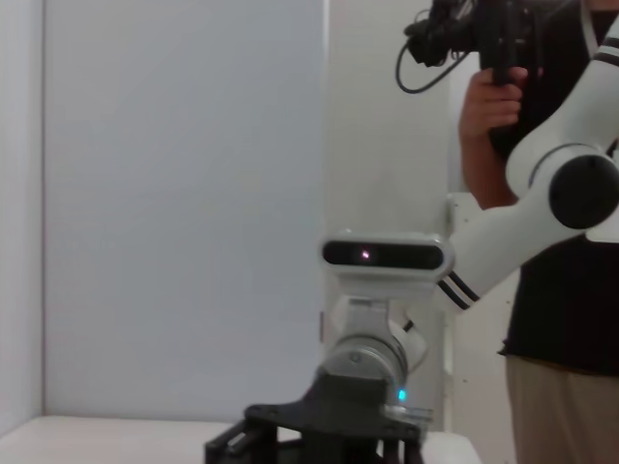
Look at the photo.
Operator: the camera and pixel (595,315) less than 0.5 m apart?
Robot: no
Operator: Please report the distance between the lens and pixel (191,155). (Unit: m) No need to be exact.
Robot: About 0.80 m.
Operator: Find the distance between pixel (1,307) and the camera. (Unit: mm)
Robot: Approximately 722 mm.
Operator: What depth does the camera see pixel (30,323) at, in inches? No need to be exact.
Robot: 31 in.
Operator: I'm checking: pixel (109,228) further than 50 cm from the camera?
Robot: yes
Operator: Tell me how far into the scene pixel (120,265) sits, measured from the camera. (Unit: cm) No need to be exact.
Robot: About 81 cm from the camera.
